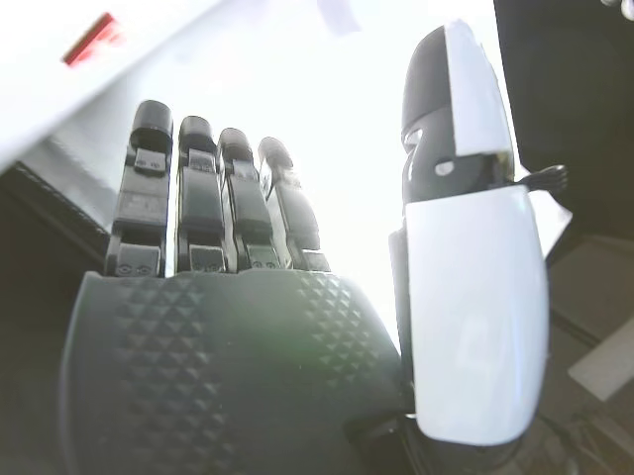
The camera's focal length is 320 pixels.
the spot at pixel 112,164 camera range (centimetres): 38.7
